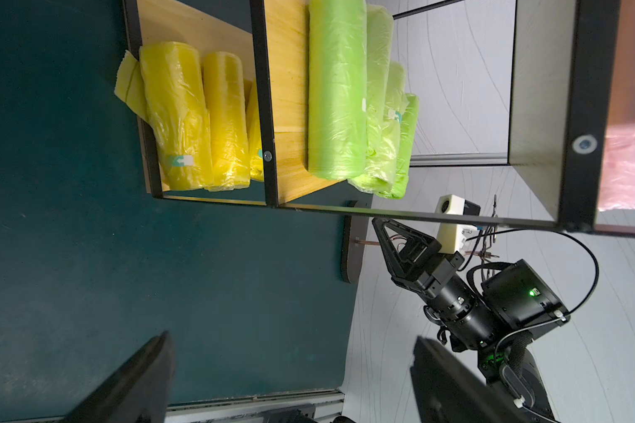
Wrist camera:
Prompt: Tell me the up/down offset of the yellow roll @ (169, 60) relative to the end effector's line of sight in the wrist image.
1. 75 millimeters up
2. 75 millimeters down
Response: 1

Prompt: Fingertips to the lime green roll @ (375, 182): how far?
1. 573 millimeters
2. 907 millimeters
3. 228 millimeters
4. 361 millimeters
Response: 3

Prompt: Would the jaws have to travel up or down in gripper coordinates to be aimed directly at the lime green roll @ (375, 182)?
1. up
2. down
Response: 2

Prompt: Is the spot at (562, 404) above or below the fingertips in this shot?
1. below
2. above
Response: 1

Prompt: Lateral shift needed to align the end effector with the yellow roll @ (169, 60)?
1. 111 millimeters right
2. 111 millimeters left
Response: 2

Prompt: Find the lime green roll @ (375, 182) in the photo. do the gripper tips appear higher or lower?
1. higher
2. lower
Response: 2

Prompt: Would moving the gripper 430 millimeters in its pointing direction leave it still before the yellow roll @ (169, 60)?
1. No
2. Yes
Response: 1

